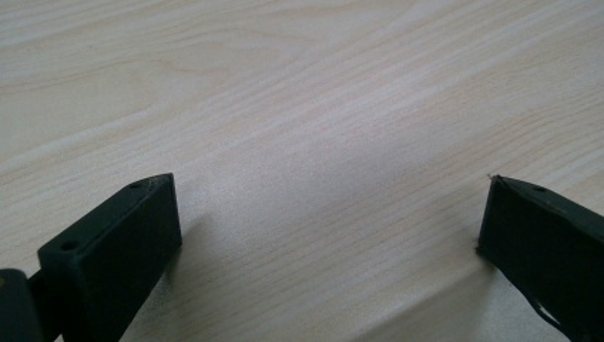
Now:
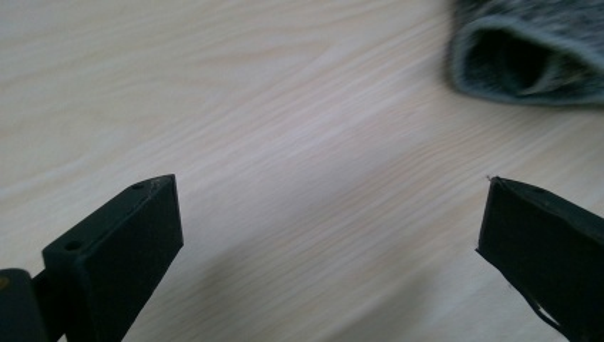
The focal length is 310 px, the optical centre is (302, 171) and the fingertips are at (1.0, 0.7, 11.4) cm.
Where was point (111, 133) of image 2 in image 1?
[182, 83]
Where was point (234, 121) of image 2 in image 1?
[313, 77]
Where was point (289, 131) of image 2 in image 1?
[376, 90]
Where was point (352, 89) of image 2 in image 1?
[448, 46]
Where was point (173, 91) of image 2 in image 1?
[246, 43]
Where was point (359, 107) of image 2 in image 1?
[457, 66]
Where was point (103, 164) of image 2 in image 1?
[174, 115]
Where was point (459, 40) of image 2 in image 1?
out of view
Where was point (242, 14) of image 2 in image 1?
out of view
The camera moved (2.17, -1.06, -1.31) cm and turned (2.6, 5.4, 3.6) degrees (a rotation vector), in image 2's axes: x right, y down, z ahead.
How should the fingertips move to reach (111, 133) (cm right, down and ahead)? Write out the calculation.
Match in image 1: (182, 83)
Lens distortion: small
Corrected for the turn = (182, 83) rotated by (-2.6, -5.4, -3.6) degrees = (144, 103)
Shift in x = 144 - 111 = 33 px
Pixels from centre = 144 - 302 = -158 px
Depth = (focal length * move right - pixels from centre * move ahead) / shift = (310 * 2.17 - (-158) * (-1.31)) / 33 = (672.7 - 206.98) / 33 = 465.72 / 33 = 14.1 cm
Right of the camera = (x - centre x) * depth / focal length = (111 - 302) * 14.1 / 310 = -8.7 cm
Down from the camera = (y - centre y) * depth / focal length = (133 - 171) * 14.1 / 310 = -1.7 cm
From the fingertips = (right, down, depth) - fingertips = (-8.7, -1.7, 14.1) - (1.0, 0.7, 11.4) = (-9.7, -2.4, 2.7) cm
Is that point where the fingertips would close? no
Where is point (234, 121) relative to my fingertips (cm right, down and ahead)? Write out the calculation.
Match in image 1: (313, 77)
Lens distortion: small
Corrected for the turn = (313, 77) rotated by (-2.6, -5.4, -3.6) degrees = (278, 92)
Shift in x = 278 - 234 = 44 px
Pixels from centre = 278 - 302 = -24 px
Depth = (focal length * move right - pixels from centre * move ahead) / shift = (310 * 2.17 - (-24) * (-1.31)) / 44 = (672.7 - 31.44) / 44 = 641.26 / 44 = 14.6 cm
Right of the camera = (x - centre x) * depth / focal length = (234 - 302) * 14.6 / 310 = -3.2 cm
Down from the camera = (y - centre y) * depth / focal length = (121 - 171) * 14.6 / 310 = -2.4 cm
From the fingertips = (right, down, depth) - fingertips = (-3.2, -2.4, 14.6) - (1.0, 0.7, 11.4) = (-4.2, -3.1, 3.2) cm
Is that point where the fingertips would close? no
